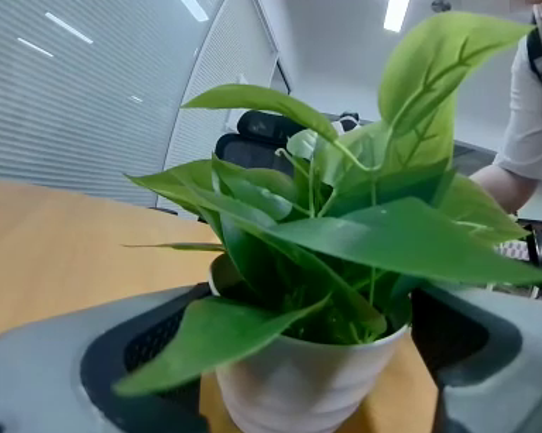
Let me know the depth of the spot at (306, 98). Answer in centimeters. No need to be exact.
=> 306 centimeters
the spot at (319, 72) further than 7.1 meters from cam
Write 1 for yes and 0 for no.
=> 0
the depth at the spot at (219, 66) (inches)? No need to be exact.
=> 51 inches
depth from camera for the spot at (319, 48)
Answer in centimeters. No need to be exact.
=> 278 centimeters
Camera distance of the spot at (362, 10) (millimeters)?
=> 1786 millimeters
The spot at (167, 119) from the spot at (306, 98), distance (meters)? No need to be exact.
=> 2.67 meters
